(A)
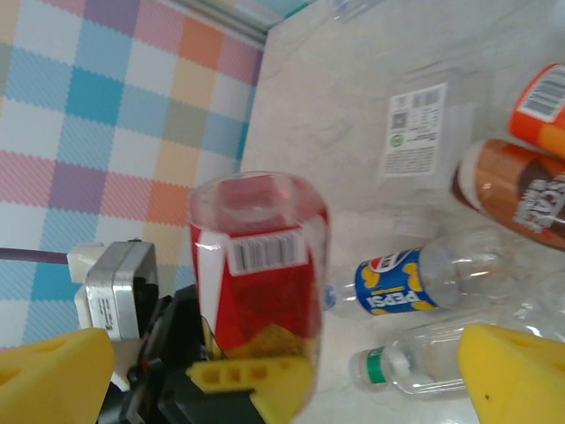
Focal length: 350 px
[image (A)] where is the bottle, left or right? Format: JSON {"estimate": "right"}
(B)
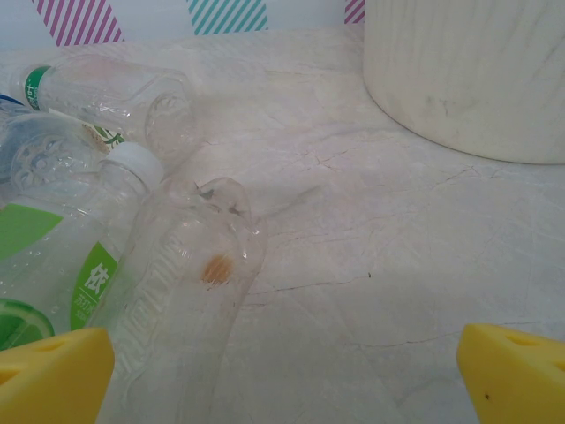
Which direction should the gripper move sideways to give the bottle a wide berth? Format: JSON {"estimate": "right"}
